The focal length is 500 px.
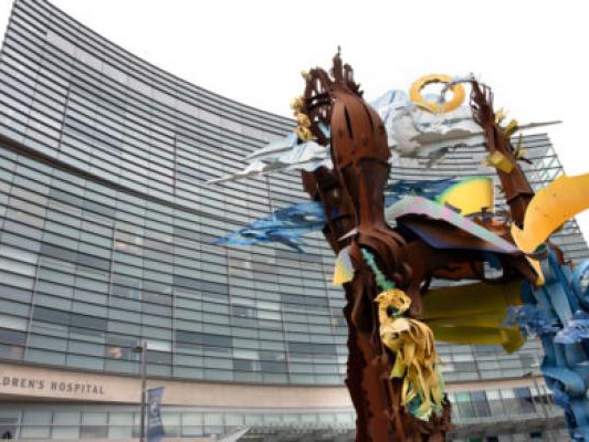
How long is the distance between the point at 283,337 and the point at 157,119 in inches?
899

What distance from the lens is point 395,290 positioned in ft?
30.5

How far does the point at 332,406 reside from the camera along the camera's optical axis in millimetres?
38847

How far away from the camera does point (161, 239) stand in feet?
131

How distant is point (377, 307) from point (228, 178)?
6.89m

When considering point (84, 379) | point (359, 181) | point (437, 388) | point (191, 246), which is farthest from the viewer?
point (191, 246)

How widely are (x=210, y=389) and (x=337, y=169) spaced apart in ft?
89.4

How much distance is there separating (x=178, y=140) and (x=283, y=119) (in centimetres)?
1435

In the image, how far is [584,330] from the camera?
1152cm

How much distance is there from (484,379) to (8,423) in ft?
119

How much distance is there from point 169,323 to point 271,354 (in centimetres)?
839

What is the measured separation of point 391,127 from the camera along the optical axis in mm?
14847

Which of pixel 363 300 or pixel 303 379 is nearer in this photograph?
pixel 363 300

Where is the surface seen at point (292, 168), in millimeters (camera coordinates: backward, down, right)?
(-12766, -1330, -56)

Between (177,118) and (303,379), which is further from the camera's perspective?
(177,118)

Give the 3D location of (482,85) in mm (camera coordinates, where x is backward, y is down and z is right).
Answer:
(-16038, -4306, 5976)

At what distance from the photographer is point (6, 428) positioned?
2648 centimetres

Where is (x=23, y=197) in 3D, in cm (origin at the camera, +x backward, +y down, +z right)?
(-3282, -155, -1765)

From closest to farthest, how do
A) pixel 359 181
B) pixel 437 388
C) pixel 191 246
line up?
pixel 437 388, pixel 359 181, pixel 191 246

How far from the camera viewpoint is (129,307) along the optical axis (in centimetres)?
3468

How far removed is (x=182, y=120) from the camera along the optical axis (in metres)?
48.6

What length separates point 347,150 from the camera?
11.1 m

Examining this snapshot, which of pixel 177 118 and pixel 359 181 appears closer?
pixel 359 181
